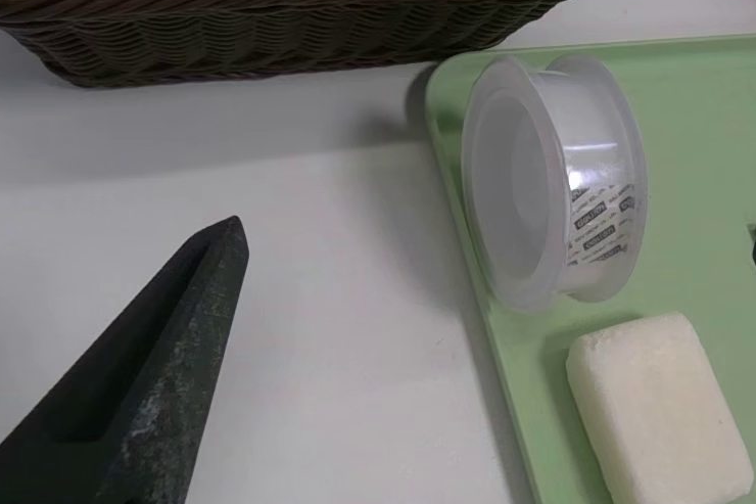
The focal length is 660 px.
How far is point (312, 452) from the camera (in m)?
0.275
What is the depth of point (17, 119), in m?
0.304
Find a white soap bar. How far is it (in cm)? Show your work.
Position in the image: (649, 398)
Endpoints: (592, 443), (723, 394)
Apparent size = sqrt((723 - 592)^2 + (443 - 394)^2) = 140 px
Actual size: about 6.2 cm
Depth = focal length * actual size / apparent size = 660 * 6.2 / 140 = 29.2 cm
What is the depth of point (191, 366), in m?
0.090
